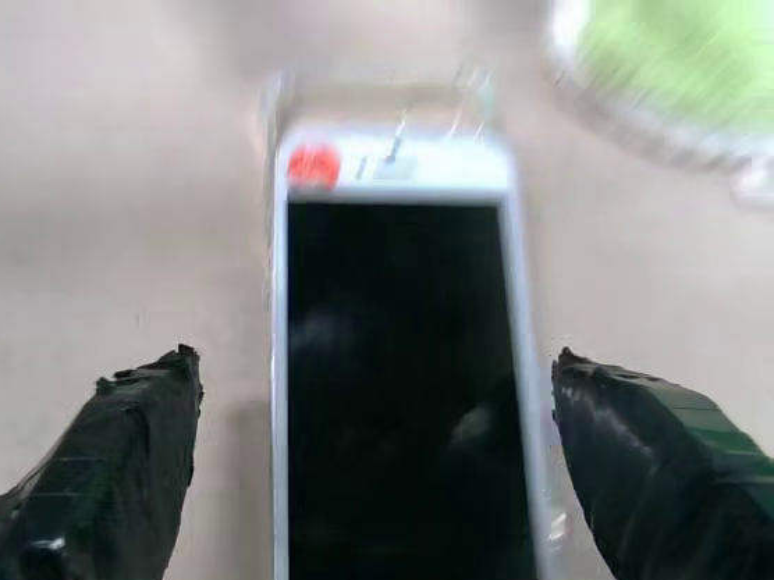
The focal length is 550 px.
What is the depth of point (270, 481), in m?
0.12
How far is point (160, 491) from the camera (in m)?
0.08
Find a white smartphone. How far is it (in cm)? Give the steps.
Pixel: (364, 228)
Opposite edges: (272, 397), (539, 397)
Span in pixels = 539 − 272 = 267 px
True span ≈ 6.1 cm
Distance from the camera = focal length × true span / span in pixels = 550 × 6.1 / 267 = 12.6 cm
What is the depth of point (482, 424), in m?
0.12
